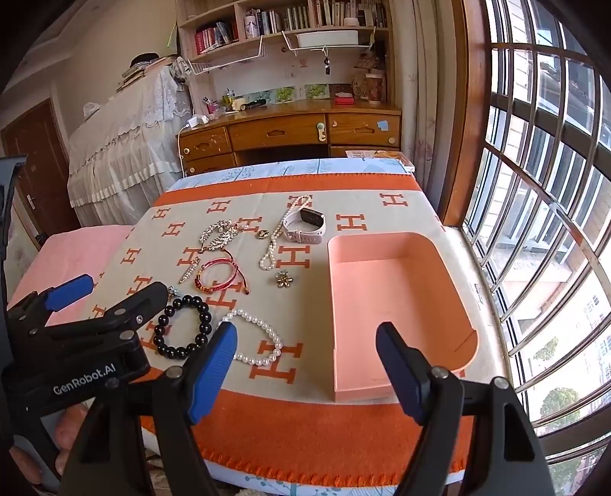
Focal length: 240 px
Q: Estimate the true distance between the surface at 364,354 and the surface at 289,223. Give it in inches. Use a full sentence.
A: The estimated distance from the surface at 289,223 to the surface at 364,354 is 9.4 inches.
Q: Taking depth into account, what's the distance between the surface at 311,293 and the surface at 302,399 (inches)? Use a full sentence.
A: The segment joining the surface at 311,293 and the surface at 302,399 has a length of 4.9 inches.
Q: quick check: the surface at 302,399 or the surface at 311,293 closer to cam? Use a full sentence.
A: Of the surface at 302,399 and the surface at 311,293, nearest the camera position is the surface at 302,399.
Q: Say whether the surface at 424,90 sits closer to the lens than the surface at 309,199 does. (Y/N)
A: N
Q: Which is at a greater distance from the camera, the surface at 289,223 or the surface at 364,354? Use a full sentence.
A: Of the surface at 289,223 and the surface at 364,354, the more remote from the camera is the surface at 289,223.
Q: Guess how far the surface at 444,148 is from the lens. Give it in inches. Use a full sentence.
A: Seen from the camera, the surface at 444,148 lies at a depth of 29.6 inches.
